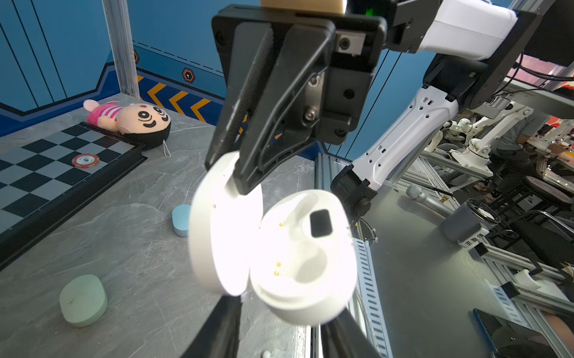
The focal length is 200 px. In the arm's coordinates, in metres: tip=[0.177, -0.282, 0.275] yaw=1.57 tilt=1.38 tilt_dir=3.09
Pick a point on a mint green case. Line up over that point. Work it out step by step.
Mint green case: pixel (83, 300)
Spot straight below the gripper: below the picture
Gap right in the picture ≈ -0.194 m
Gap up in the picture ≈ 0.071 m
Picture right, in the arm's axes = (cos(yaw), sin(yaw)) = (cos(1.57), sin(1.57)) = (0.001, 1.000)
Picture up, in the arm's axes = (-sin(yaw), cos(yaw)) = (-1.000, 0.001)
Move = gap right · picture right + gap up · picture up = -0.194 · (0.001, 1.000) + 0.071 · (-1.000, 0.001) = (-0.071, -0.194) m
New position = tip + move = (0.177, -0.282) + (-0.071, -0.194) = (0.106, -0.476) m
Length of the move = √((-0.071)² + (-0.194)²) = 0.207 m
Lined up before the move (within 0.02 m)? 0.207 ≥ 0.02, so no
